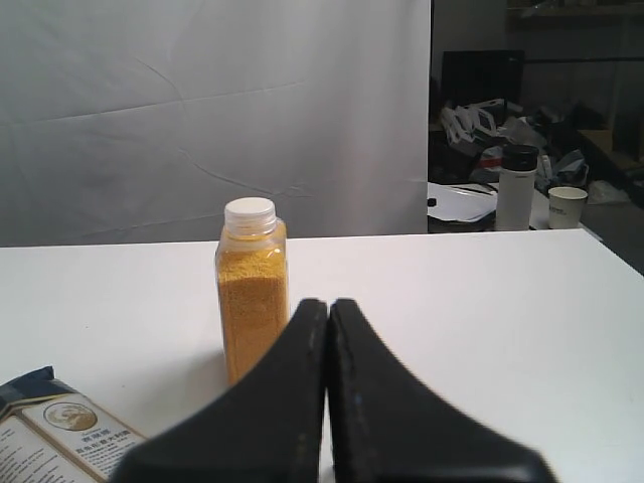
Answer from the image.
Give me the depth of the yellow bottle at pixel <251, 292>. (in cm)
37.6 cm.
Give me the depth of pixel <546, 19>. (in cm)
256.2 cm.
Give me the depth of pixel <584, 389>. (in cm)
42.0 cm.
Give me the depth of pixel <166, 99>. (in cm)
93.5 cm.
Give me the depth of pixel <159, 363>. (in cm)
46.6 cm.
Give me the depth of pixel <409, 420>. (in cm)
6.6 cm.
Give the depth of pixel <168, 408> relative to the camera. (in cm)
41.3 cm.
